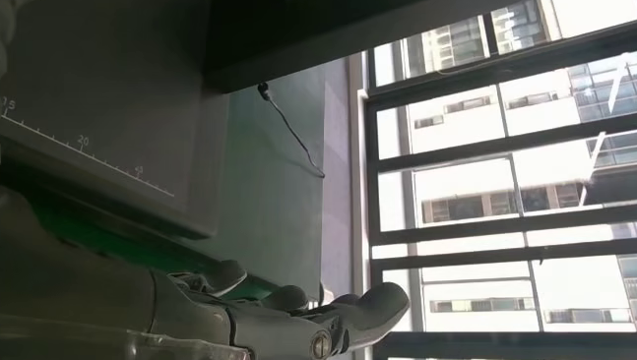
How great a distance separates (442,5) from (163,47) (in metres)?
0.213

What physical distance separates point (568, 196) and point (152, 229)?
259.8cm

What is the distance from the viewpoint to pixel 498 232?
248.8 centimetres

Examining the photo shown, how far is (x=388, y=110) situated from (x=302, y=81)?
7.302 feet

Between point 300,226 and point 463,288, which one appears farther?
point 463,288

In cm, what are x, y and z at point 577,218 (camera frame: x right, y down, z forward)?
(139.3, 21.1, 236.9)

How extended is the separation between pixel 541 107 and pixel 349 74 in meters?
1.167

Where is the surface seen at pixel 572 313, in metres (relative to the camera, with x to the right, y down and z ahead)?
(1.318, 0.697, 2.273)

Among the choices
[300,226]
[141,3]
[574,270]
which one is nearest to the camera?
[141,3]

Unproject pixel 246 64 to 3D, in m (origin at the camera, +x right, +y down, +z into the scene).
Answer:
(-0.063, -0.100, 0.363)

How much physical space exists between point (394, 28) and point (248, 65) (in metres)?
0.125

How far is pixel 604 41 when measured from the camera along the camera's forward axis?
7.278 feet

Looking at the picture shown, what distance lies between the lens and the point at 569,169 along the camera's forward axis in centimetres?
248.2

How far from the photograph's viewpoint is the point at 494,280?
96.27 inches

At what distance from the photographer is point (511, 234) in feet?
8.105

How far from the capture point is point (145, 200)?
11.56 inches

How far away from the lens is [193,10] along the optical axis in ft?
1.234

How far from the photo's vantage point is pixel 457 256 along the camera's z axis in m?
2.525

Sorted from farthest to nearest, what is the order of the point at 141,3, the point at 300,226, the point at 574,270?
the point at 574,270 > the point at 300,226 > the point at 141,3

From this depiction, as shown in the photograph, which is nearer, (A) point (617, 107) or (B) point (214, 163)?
(B) point (214, 163)

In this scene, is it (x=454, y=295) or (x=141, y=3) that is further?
(x=454, y=295)

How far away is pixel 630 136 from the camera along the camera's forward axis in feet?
7.923

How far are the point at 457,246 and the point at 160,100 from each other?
2.453 metres
